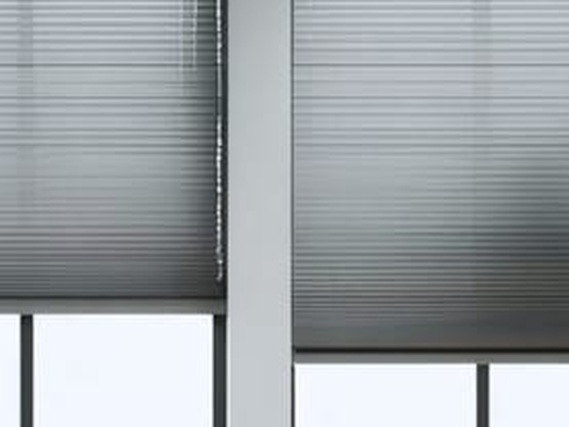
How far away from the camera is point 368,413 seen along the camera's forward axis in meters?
7.62

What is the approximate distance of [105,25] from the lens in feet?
24.6

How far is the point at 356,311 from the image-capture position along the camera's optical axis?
24.7ft

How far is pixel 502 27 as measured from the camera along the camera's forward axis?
7.66 m

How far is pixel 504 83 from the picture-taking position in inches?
301

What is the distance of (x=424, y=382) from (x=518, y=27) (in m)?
1.43

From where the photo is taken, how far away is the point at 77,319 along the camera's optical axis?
24.6ft

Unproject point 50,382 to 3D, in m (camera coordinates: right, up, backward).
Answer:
(-0.91, -0.66, -7.47)

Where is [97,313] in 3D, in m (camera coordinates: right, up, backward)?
(-0.72, -0.39, -7.43)

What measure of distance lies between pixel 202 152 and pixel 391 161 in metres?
0.73

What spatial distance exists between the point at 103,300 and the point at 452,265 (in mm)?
1360

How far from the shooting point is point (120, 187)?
293 inches

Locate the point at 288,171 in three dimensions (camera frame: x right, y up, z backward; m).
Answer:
(0.01, 0.16, -7.50)

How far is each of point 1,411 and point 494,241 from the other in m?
2.03

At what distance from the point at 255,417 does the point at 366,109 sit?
127cm

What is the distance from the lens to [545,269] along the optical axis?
761cm

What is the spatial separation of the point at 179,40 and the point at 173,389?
1.37 m

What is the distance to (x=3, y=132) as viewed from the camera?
7.42m
